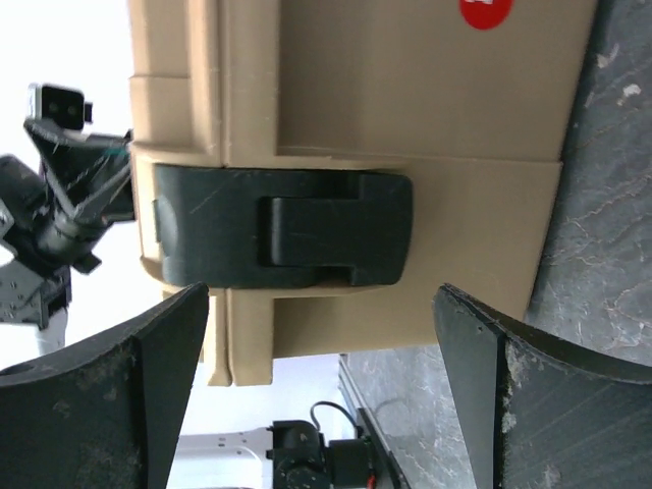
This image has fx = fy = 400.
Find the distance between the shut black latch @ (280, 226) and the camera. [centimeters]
16.2cm
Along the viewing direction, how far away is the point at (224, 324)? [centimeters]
18.0cm
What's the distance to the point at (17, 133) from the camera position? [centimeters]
73.6cm
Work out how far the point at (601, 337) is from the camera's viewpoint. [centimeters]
18.8cm
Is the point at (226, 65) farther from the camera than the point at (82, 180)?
No
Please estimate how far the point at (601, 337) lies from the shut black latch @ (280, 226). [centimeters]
16.0cm
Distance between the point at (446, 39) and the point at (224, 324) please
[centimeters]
16.0cm
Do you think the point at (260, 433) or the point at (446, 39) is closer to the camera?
The point at (446, 39)
